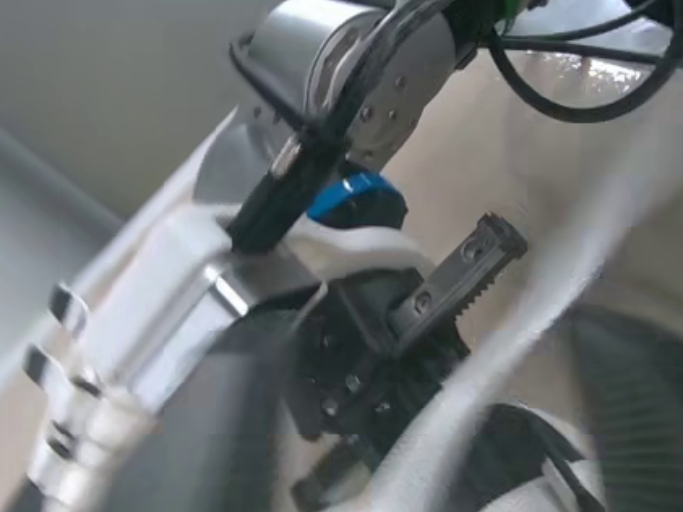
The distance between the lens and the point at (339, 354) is 18.6 centimeters.
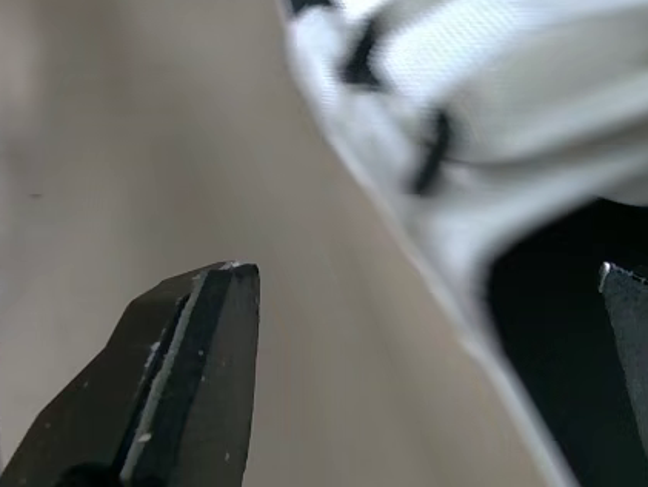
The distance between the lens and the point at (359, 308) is 15.0 centimeters.
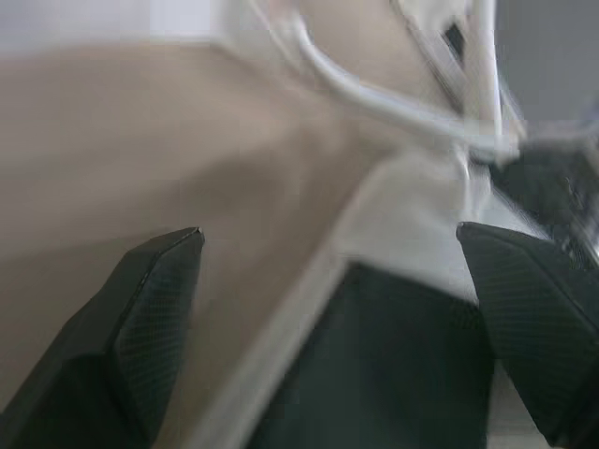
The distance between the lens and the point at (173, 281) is 7.7 centimeters.
